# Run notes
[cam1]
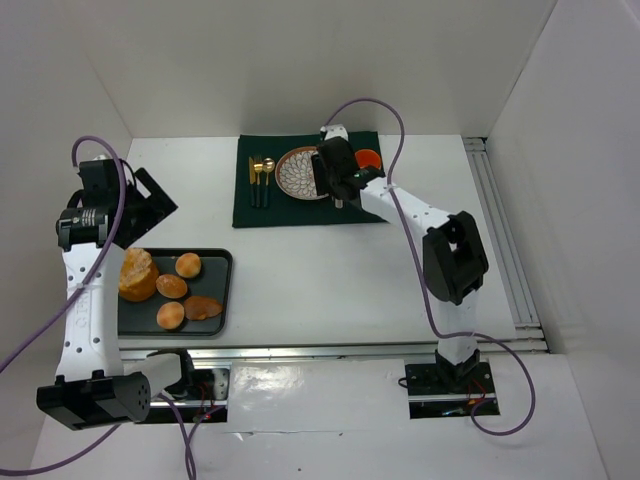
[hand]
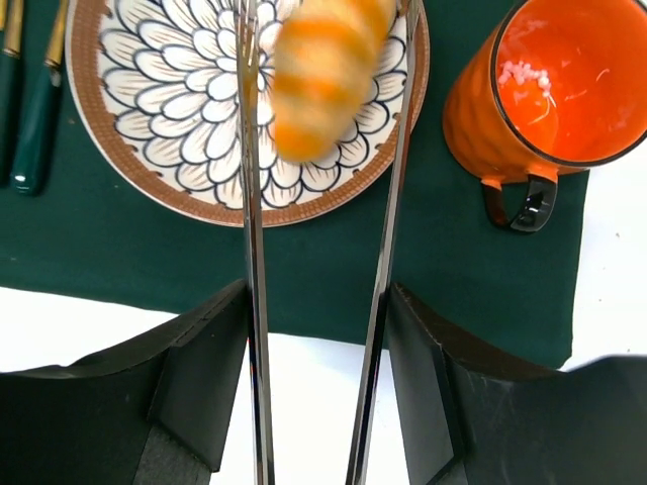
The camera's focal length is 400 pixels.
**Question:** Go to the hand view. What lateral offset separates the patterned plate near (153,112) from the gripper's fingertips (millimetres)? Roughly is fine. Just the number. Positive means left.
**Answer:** 107

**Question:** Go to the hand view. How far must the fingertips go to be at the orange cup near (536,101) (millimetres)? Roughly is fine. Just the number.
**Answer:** 204

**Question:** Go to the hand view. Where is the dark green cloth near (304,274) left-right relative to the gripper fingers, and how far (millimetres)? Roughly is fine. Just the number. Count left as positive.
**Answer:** 13

